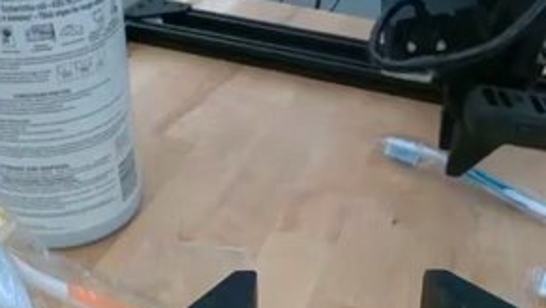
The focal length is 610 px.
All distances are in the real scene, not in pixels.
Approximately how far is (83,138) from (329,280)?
0.178 metres

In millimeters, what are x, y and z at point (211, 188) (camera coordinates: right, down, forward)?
(-47, 27, 467)

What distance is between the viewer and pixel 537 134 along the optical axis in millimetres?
363

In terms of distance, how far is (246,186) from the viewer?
18.54 inches

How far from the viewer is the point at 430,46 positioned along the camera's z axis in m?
0.399

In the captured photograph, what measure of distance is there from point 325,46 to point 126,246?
1.116 feet

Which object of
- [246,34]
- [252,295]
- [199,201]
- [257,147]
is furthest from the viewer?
[246,34]

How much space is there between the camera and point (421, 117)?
56.9 centimetres

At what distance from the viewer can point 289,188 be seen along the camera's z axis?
1.545 feet

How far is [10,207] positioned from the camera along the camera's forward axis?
38.7 cm

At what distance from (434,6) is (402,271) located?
174mm

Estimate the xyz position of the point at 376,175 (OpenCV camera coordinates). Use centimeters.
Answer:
(8.3, 1.8, 49.0)

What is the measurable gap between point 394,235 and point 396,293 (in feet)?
0.186

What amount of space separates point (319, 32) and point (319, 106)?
0.439ft

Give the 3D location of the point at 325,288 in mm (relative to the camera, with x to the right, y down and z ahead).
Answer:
(34, 87, 387)

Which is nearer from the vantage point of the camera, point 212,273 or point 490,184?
point 212,273

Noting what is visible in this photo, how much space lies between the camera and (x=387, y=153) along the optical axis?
51.3cm

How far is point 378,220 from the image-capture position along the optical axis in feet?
1.459

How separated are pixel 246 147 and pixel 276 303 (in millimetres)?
174

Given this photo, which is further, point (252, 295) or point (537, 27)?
point (537, 27)

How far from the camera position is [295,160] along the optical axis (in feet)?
1.650

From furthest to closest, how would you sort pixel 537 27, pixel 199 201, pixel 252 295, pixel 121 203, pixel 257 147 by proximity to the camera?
pixel 257 147
pixel 199 201
pixel 121 203
pixel 537 27
pixel 252 295

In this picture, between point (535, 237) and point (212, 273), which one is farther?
point (535, 237)
